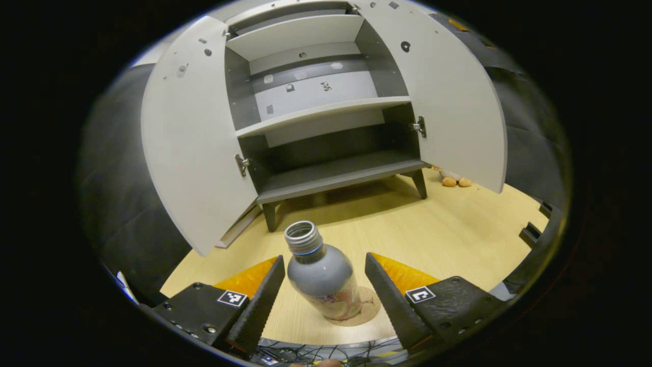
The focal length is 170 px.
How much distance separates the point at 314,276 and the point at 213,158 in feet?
0.899

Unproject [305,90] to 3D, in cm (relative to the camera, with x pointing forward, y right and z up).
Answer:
(52.0, -7.6, 40.8)

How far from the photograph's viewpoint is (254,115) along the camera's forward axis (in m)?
0.501

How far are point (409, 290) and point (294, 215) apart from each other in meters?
0.434

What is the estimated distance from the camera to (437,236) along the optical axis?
25.3 centimetres

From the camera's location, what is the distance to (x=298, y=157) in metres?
0.583

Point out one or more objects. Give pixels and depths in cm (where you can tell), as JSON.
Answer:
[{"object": "cabinet", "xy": [326, 152], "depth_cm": 58.3}, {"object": "counter", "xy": [448, 230], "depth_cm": 25.5}, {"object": "coaster", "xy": [365, 312]}]

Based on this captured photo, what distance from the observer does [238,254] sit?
34.4 cm

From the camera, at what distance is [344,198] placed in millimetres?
508

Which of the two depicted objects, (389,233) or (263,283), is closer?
(263,283)

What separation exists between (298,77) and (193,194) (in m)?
0.588

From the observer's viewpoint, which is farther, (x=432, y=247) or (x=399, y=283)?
(x=432, y=247)

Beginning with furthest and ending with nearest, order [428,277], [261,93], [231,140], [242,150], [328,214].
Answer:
[261,93], [328,214], [242,150], [231,140], [428,277]

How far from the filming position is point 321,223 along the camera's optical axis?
1.349 ft

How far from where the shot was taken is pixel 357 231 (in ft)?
1.140

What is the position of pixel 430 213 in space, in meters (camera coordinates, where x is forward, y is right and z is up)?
(0.325, 0.251, -0.075)

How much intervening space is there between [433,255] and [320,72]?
725mm

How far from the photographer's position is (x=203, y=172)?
21.3 cm
